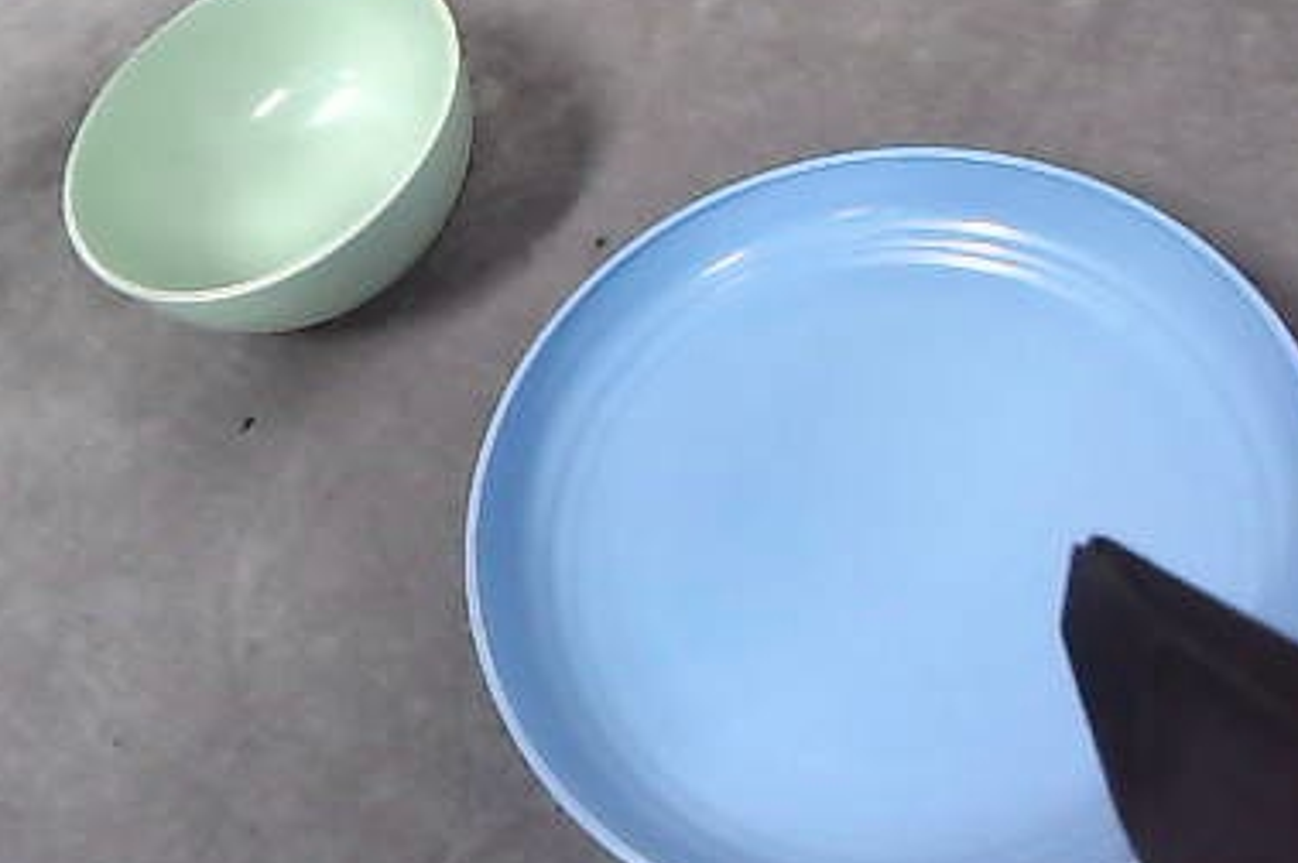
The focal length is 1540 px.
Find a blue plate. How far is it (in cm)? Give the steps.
Pixel: (799, 464)
Edge pixels: (625, 862), (1159, 214)
Apparent size = √((1159 − 625)² + (862 − 214)²) = 840 px
Actual size ≈ 19.6 cm
Depth = focal length × actual size ÷ apparent size = 1540 × 19.6 ÷ 840 = 35.9 cm
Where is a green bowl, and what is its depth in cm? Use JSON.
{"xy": [268, 166], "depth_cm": 53.9}
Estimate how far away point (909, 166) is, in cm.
40.7
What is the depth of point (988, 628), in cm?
35.3
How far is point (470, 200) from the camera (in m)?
0.495
